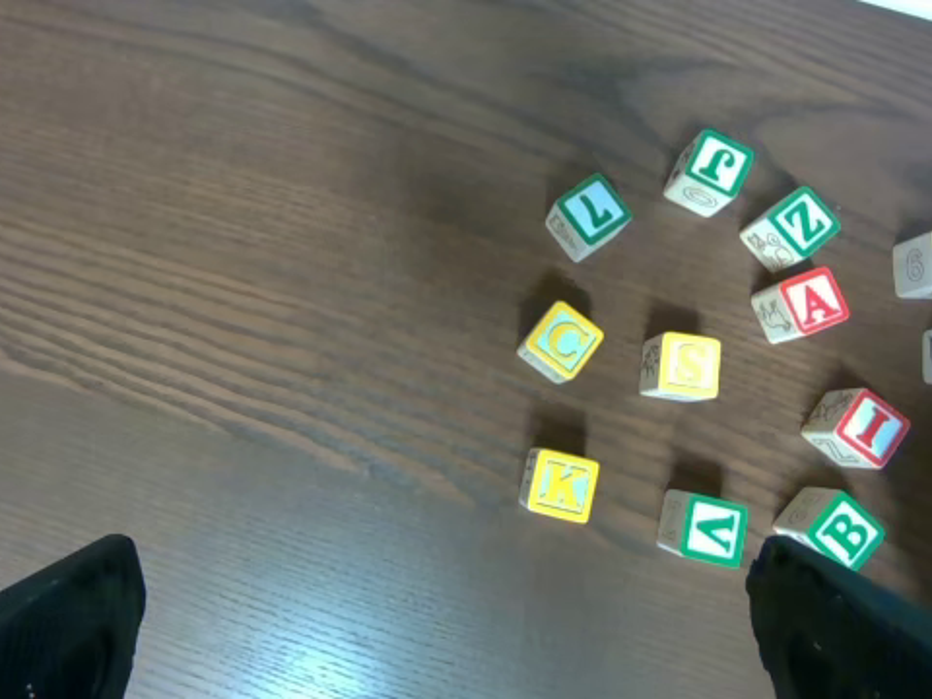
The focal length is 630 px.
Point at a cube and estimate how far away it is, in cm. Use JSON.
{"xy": [802, 307], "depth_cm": 32.0}
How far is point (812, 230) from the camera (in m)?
0.33
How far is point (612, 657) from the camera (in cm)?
32.2
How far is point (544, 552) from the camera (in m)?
0.33
